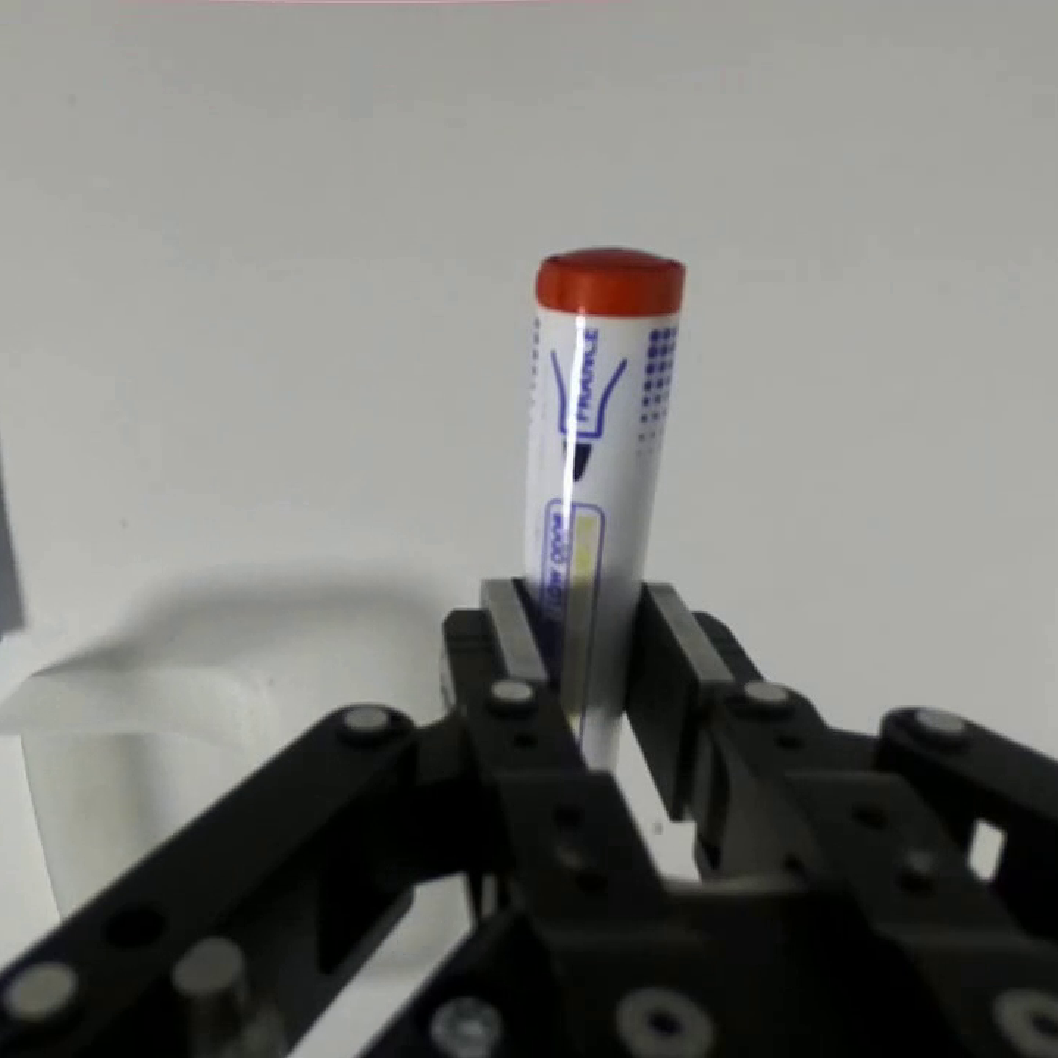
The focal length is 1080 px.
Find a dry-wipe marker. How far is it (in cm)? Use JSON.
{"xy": [609, 291], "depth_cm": 13.5}
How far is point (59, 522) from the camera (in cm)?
34.5
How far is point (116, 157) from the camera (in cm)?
30.1
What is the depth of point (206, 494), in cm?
34.0
